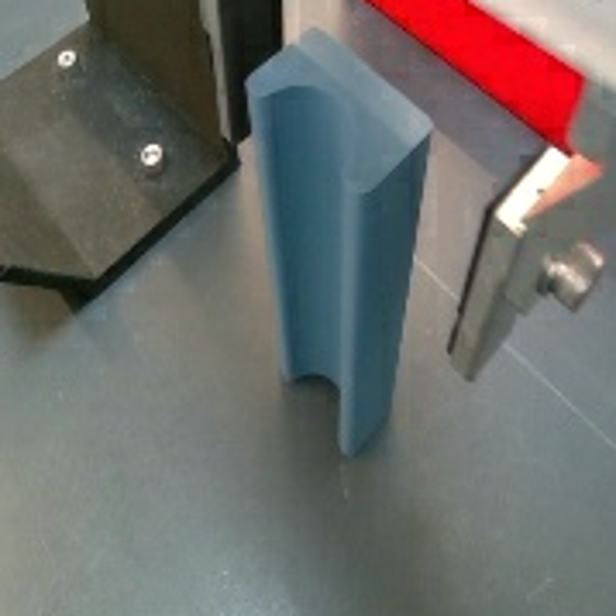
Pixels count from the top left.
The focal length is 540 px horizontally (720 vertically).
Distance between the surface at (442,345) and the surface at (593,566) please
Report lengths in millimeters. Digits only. 76
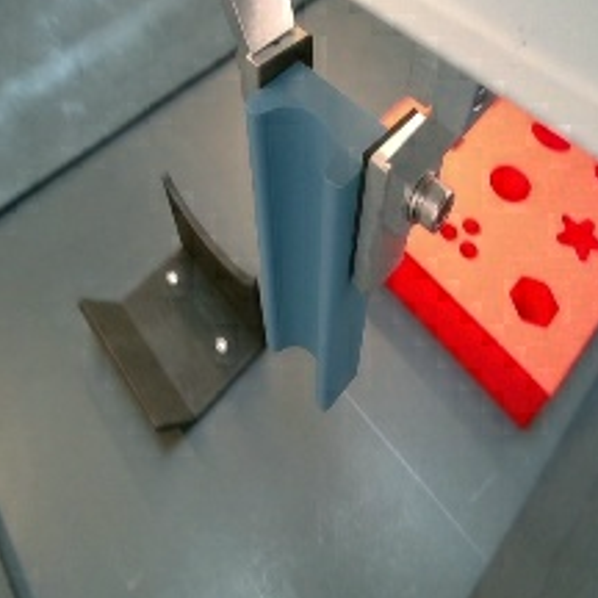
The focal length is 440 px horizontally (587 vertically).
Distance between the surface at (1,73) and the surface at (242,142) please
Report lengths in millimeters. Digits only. 257
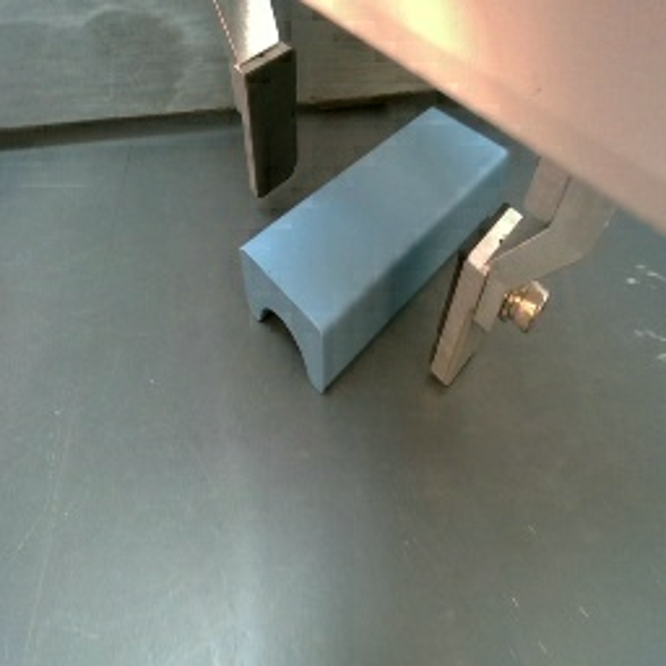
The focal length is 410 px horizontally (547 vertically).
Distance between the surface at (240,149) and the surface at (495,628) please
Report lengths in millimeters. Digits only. 178
